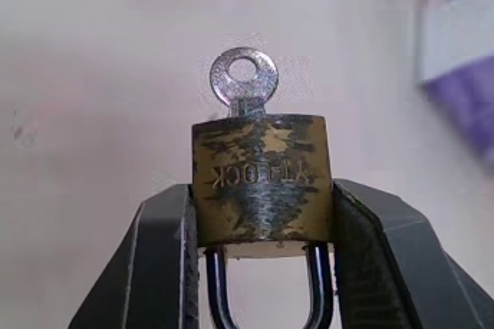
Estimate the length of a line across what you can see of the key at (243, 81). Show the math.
True size ≈ 1.3 cm
Edges: (210, 81), (277, 81)
Size in the image = 277 - 210 = 67 px
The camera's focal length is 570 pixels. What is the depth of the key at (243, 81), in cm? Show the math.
Distance = focal length · true size / size in the image = 570 · 1.3 / 67 = 11.1 cm
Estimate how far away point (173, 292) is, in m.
0.068
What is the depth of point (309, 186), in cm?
9.3
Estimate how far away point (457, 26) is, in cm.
37.0
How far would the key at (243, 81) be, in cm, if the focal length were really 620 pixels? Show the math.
Distance = focal length · true size / size in the image = 620 · 1.3 / 67 = 12.0 cm
